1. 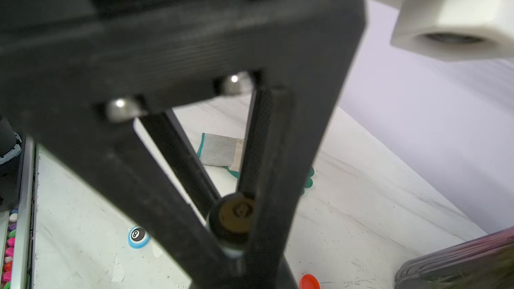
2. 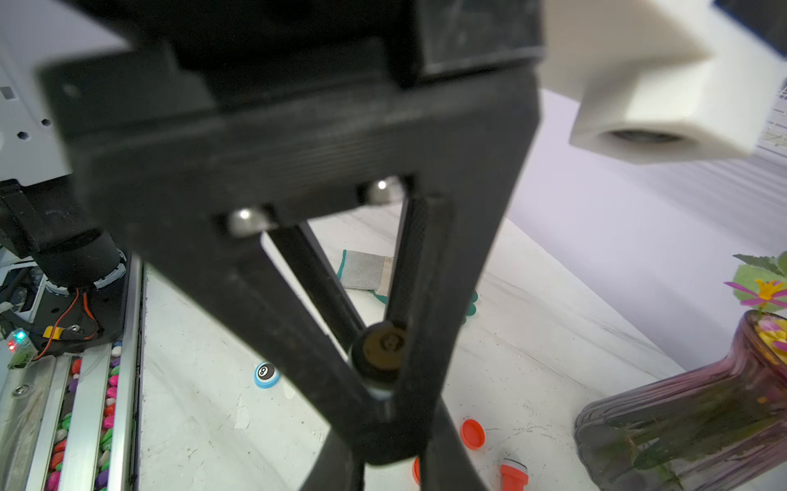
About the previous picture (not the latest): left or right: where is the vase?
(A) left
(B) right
B
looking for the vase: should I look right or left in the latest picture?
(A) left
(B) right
B
